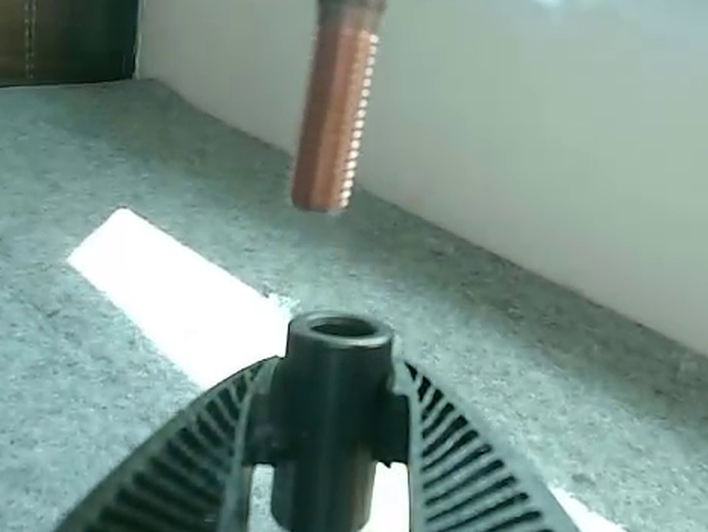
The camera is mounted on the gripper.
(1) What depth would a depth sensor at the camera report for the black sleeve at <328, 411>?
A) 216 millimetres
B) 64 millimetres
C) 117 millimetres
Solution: C)
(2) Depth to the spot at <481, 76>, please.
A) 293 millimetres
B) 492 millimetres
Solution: B)
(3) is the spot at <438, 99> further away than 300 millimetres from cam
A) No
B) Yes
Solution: B)
